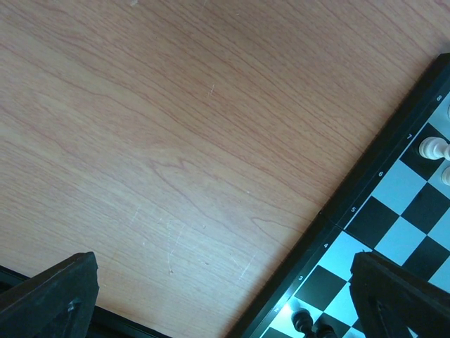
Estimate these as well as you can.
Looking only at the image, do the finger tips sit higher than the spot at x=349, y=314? Yes.
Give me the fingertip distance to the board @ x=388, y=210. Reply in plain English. Approximately 16.2cm.
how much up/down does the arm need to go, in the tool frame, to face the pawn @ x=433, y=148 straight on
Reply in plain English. Around 0.7cm up, I think.
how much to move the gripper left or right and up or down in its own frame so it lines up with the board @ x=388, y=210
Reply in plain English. Move 12.2cm right and 4.1cm down.
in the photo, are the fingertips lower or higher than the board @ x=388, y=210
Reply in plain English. The fingertips are lower in the photo.
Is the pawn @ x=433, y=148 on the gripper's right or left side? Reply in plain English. It's right for the pawn @ x=433, y=148.
